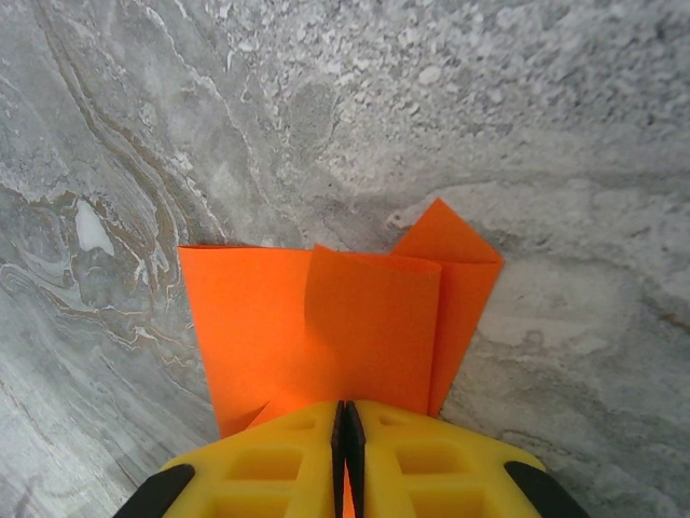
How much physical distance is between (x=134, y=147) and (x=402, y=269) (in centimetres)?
8.1

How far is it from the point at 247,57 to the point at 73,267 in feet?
0.372

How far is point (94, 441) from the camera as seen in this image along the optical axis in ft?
0.629

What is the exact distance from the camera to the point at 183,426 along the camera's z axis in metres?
0.139

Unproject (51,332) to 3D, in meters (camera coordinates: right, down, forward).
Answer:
(-0.129, 0.032, 0.182)

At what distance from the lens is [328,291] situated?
0.282ft

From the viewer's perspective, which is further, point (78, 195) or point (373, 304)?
point (78, 195)

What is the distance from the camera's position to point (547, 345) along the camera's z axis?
0.066 m

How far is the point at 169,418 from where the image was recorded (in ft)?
0.469

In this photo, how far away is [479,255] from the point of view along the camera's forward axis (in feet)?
0.220

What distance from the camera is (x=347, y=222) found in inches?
3.14

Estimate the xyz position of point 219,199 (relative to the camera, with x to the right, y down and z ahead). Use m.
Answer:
(-0.029, -0.014, 0.097)

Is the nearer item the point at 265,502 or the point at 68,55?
the point at 265,502

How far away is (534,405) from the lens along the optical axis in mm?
70

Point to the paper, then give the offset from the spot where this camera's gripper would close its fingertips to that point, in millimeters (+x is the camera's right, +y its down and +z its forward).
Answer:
(334, 318), offset (-3, -23, -6)

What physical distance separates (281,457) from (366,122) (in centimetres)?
5.9

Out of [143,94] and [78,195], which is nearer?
[143,94]
